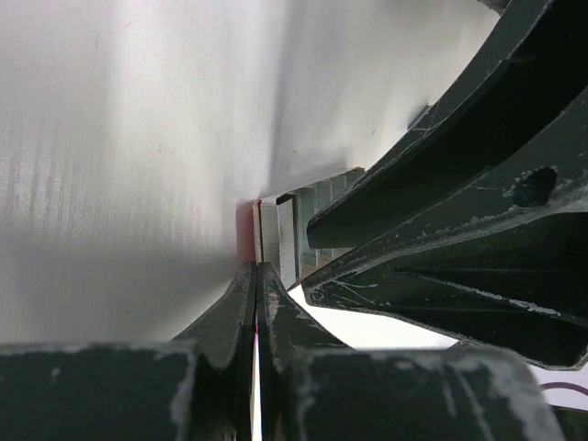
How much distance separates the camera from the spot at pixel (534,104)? 110 millimeters.
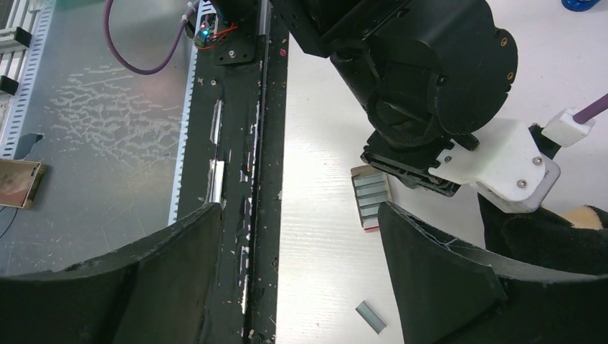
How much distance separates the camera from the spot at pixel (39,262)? 476 millimeters.
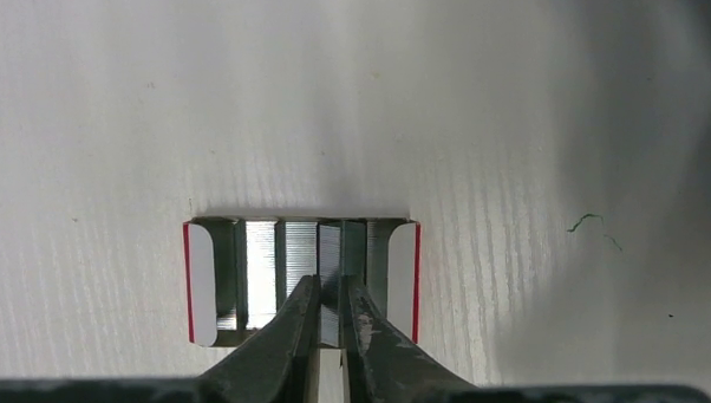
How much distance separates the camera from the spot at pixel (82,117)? 158 millimeters.
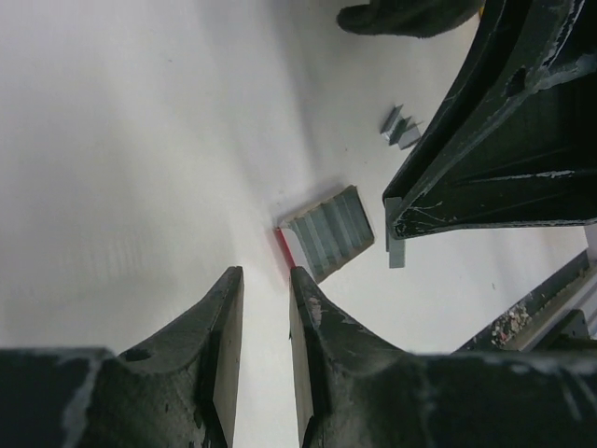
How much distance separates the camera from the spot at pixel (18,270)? 144 millimeters.
